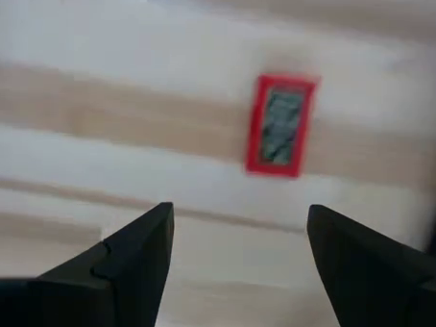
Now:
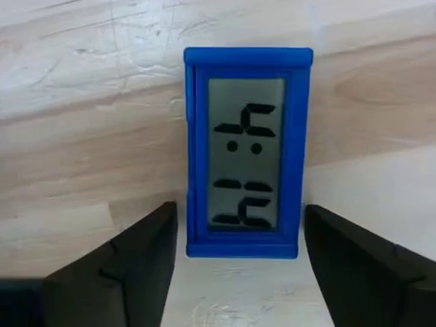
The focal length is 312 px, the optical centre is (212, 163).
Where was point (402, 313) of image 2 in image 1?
on the gripper
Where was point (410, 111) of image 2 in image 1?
out of view
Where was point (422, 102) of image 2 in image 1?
out of view
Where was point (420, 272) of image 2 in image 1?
on the gripper
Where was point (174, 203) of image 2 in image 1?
on the gripper
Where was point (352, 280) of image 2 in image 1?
on the gripper
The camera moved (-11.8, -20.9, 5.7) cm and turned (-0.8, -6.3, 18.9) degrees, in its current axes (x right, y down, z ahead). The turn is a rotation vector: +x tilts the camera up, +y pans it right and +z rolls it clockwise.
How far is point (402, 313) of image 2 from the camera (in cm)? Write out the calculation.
Same point in image 1: it moves with the camera, so can't triangulate
Depth by eye ~ 5.9 cm
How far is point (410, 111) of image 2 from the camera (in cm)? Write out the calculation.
Same point in image 1: out of view, so can't triangulate
Depth by eye ~ 10.1 cm
